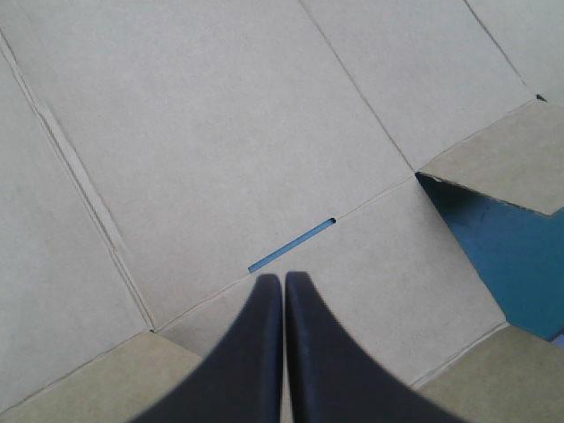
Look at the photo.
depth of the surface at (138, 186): 10.2 inches
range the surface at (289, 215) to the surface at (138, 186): 3.6 inches
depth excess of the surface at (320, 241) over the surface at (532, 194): 1.8 inches
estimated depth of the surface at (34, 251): 9.7 inches
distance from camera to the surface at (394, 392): 2.6 inches
